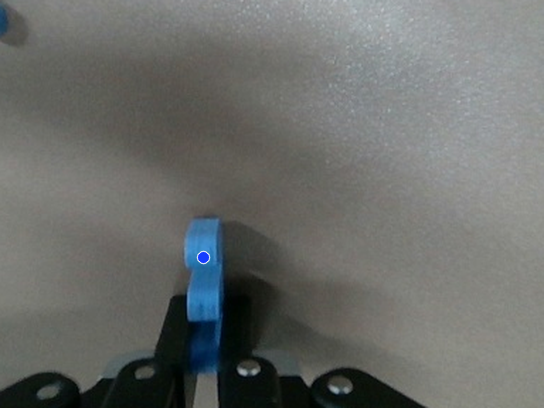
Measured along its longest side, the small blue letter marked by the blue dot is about 3.8 cm.
